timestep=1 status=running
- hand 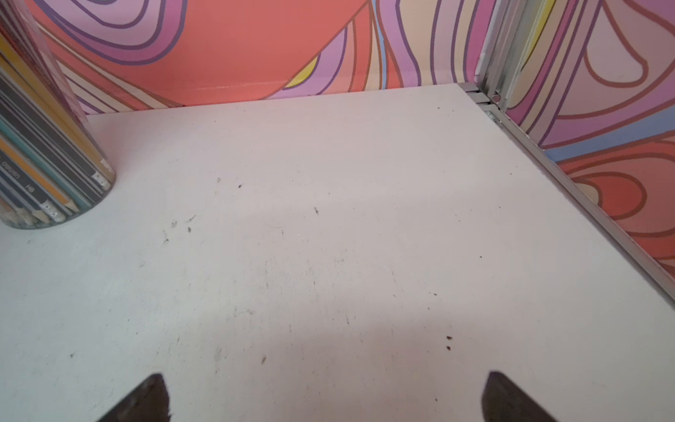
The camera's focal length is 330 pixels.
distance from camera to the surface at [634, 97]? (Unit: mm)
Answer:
279
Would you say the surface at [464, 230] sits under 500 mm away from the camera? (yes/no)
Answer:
yes
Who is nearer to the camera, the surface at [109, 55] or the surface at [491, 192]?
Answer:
surface at [491, 192]
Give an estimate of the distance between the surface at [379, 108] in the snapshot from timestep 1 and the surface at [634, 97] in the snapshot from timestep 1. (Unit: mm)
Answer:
224
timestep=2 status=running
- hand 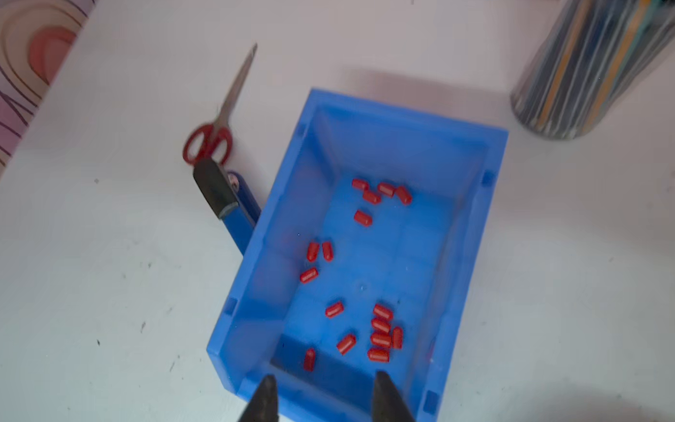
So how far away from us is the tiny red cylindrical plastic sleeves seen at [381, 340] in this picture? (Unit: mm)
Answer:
306
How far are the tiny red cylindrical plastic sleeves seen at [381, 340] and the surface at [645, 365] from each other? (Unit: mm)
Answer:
214
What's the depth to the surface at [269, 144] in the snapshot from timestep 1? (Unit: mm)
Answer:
323
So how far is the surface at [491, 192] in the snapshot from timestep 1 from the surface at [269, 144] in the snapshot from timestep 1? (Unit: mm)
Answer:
209
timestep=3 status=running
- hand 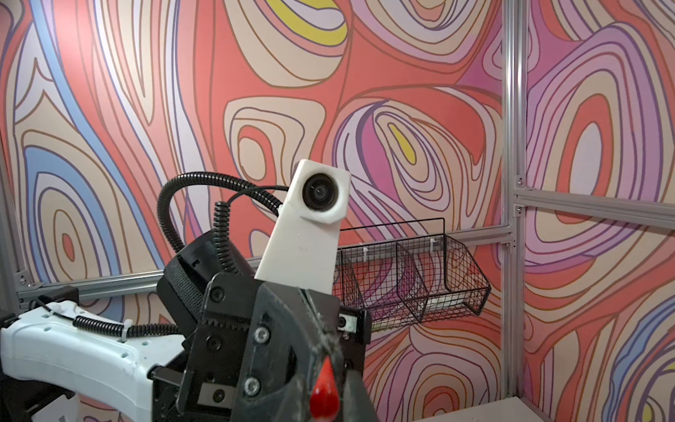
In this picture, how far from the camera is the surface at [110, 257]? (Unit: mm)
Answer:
604
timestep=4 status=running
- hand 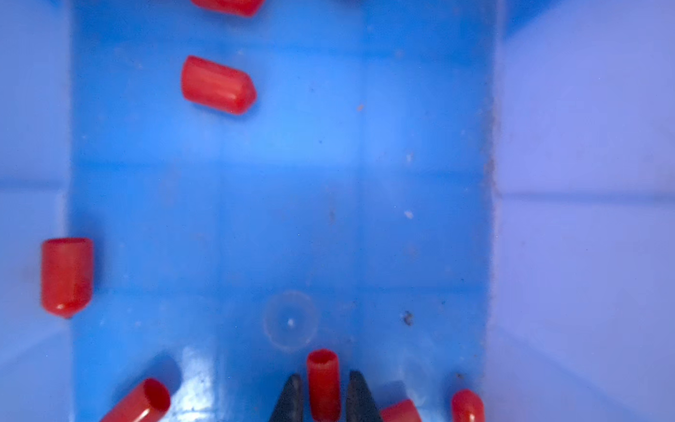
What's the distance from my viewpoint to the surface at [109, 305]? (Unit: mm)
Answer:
92
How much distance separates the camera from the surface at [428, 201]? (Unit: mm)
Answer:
103
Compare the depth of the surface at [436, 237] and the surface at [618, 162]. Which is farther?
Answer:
surface at [436, 237]
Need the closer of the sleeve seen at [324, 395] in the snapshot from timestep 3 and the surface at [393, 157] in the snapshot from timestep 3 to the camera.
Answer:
sleeve seen at [324, 395] in the snapshot from timestep 3
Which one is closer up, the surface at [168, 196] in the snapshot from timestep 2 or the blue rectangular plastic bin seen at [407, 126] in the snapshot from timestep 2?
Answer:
blue rectangular plastic bin seen at [407, 126] in the snapshot from timestep 2
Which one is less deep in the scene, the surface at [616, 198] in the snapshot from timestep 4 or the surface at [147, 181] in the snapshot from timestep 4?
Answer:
surface at [616, 198] in the snapshot from timestep 4
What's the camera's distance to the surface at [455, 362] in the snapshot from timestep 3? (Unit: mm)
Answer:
801
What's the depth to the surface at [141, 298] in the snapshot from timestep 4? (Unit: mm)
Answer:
94
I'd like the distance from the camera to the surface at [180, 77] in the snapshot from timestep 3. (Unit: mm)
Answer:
584
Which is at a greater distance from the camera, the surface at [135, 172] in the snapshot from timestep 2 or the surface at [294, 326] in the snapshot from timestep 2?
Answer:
surface at [135, 172] in the snapshot from timestep 2
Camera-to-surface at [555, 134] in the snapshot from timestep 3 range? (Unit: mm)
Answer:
652
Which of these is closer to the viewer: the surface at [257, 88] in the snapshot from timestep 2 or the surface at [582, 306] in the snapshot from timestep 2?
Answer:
surface at [582, 306] in the snapshot from timestep 2
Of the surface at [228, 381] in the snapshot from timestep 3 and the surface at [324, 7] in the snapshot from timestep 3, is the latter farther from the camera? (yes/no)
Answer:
yes
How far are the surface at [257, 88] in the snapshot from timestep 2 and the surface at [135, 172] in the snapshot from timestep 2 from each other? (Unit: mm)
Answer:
193
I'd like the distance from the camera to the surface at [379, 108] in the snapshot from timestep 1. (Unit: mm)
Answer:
371
